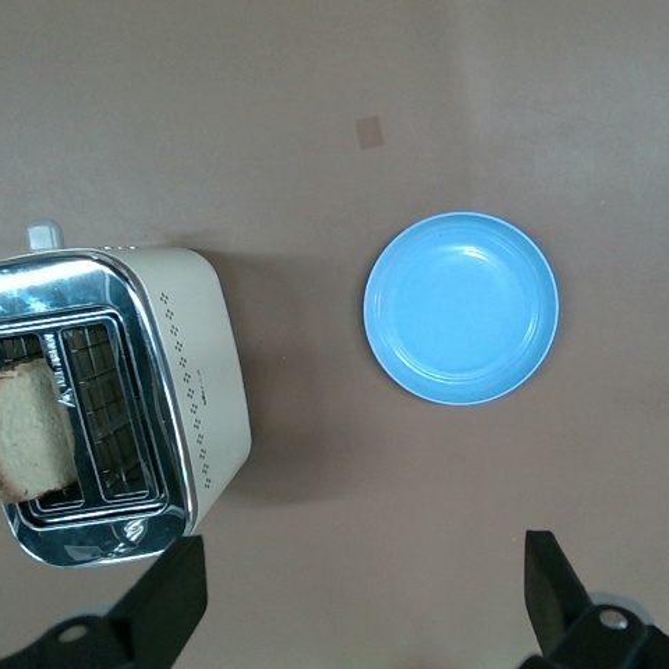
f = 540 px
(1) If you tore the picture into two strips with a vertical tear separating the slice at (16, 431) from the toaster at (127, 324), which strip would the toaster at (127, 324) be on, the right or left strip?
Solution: right
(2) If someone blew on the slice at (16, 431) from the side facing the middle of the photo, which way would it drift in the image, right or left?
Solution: left
